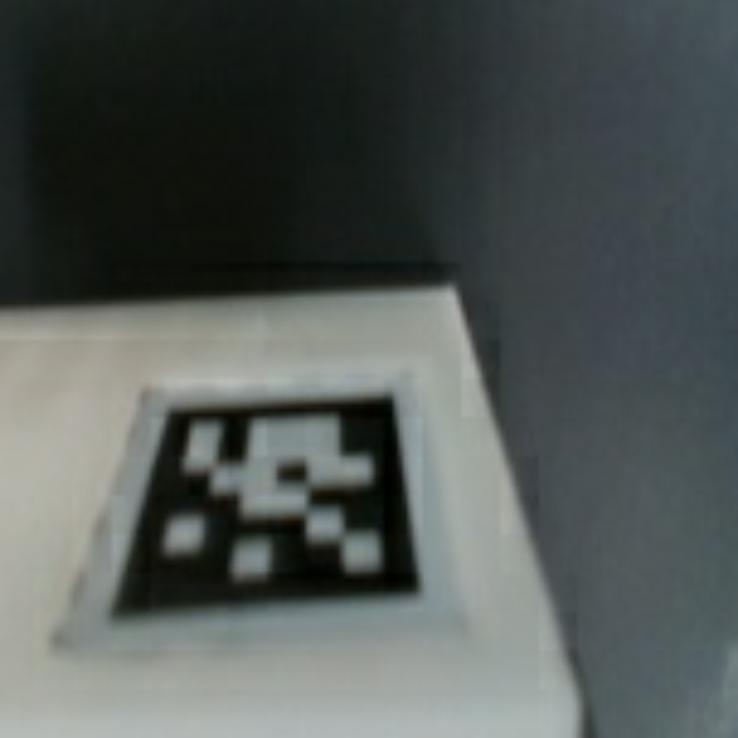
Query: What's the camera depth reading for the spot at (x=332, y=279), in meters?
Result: 0.084
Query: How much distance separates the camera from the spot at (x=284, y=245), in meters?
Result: 0.082
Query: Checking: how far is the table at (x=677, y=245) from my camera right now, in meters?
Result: 0.084
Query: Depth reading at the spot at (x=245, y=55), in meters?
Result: 0.078
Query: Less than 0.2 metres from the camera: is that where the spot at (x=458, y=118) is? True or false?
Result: true
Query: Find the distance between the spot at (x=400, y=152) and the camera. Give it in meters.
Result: 0.081
